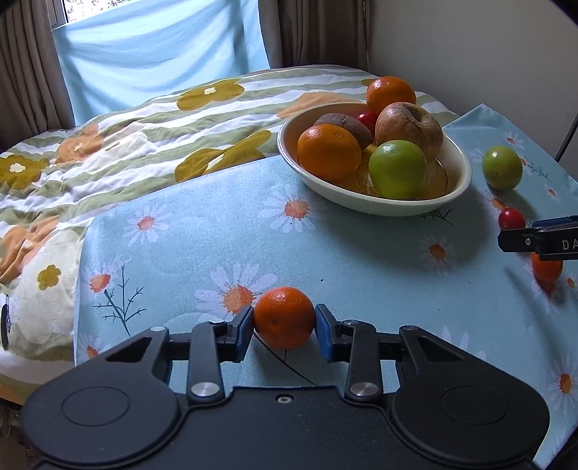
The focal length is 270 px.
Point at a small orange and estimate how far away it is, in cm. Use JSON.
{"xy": [284, 317], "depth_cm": 13.6}
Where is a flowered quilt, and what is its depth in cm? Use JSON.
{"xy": [59, 178], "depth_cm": 66.4}
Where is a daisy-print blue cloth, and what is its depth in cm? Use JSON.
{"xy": [179, 256], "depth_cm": 21.1}
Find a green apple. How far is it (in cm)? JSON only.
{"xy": [398, 163], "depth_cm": 19.2}
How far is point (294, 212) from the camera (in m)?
0.233
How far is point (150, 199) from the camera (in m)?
0.261
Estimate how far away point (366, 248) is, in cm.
20.4
